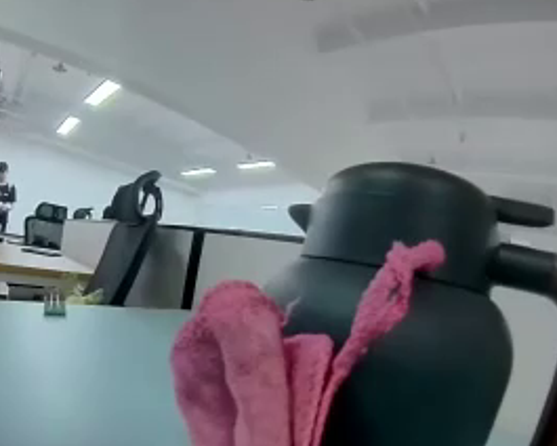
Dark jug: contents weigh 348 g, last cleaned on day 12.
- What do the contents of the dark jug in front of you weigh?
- The contents of the dark jug weigh 348 g.
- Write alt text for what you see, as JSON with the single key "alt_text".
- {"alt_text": "A dark jug with a pink cloth hanging against it, in a white office with chairs and desk partitions behind."}
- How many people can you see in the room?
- You can see one person, at the left edge of the view.
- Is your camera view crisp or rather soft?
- The view is rather soft, with little fine detail in the background.
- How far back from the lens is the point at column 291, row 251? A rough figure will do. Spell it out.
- Twenty-eight inches
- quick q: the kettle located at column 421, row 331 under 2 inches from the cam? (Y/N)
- N
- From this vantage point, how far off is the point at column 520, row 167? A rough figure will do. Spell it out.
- One hundred seventy-three inches
